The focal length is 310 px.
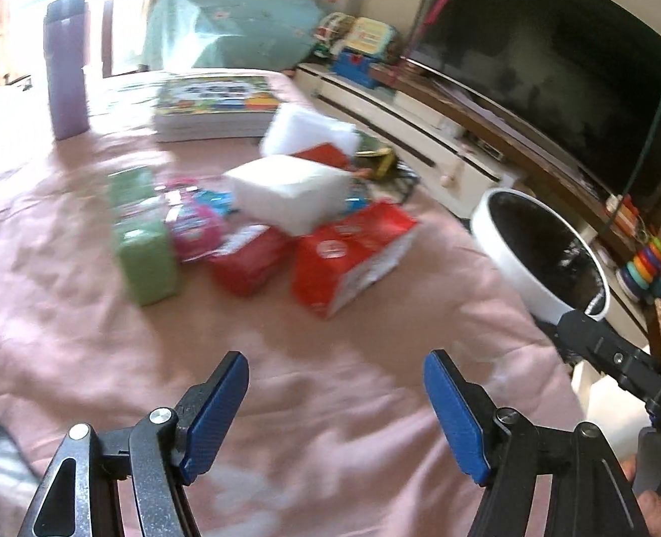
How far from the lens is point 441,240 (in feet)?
0.868

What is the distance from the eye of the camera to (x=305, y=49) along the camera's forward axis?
1.327 m

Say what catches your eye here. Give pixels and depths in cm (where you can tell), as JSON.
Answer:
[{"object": "pink cloth", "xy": [298, 397], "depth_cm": 15.1}, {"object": "low white cabinet", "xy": [399, 121], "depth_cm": 112.1}, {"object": "TV", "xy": [549, 55], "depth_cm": 72.3}, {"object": "green box", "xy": [145, 251], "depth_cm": 13.8}, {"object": "white-rimmed black bin", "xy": [539, 251], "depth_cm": 36.3}, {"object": "purple flask", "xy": [67, 71]}]

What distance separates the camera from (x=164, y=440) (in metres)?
0.062

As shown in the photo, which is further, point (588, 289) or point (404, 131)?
point (404, 131)

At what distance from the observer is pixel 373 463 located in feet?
0.438

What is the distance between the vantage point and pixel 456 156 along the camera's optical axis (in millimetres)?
1012

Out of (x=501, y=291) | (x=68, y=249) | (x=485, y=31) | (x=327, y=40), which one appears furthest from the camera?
(x=327, y=40)

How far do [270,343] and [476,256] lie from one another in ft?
0.633

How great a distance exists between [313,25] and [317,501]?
5.885 feet

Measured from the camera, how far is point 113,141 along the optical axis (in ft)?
0.872

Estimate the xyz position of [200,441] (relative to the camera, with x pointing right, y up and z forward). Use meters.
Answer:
(-0.035, -0.047, 0.069)

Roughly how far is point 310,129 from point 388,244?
0.132 metres

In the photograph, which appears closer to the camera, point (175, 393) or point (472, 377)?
point (175, 393)

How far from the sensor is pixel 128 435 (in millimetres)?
64

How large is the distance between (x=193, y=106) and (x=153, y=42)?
6.102ft

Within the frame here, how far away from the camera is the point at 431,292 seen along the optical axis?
224 millimetres

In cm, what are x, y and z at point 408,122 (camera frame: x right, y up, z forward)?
(30.5, 57.7, 109.5)
